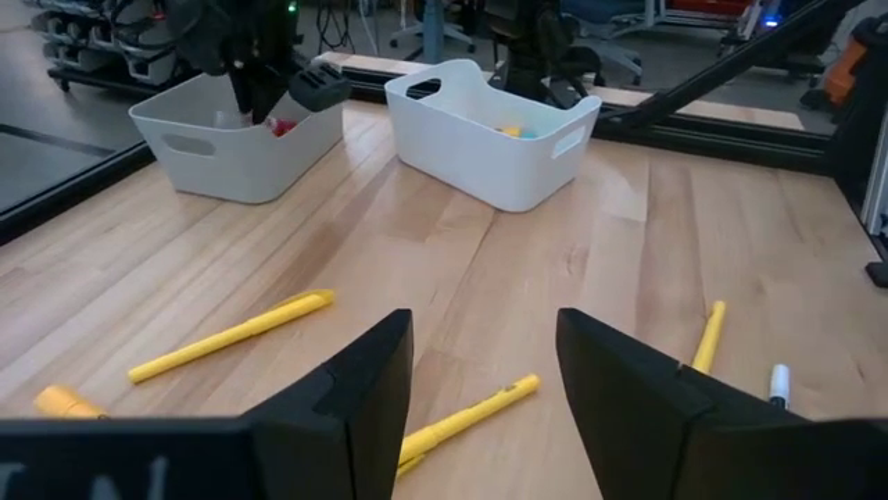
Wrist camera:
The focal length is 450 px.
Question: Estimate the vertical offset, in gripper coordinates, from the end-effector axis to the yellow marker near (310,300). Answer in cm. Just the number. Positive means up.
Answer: -8.9

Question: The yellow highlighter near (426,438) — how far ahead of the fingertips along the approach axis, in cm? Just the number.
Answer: 10.3

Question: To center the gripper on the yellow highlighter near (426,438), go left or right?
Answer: left

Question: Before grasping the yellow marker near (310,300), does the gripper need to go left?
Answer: yes

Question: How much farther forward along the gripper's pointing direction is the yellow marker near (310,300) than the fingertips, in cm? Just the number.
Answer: 20.1

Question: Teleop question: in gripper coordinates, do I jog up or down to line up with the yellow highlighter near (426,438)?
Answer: down

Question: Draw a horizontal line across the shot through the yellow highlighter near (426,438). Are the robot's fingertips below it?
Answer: no

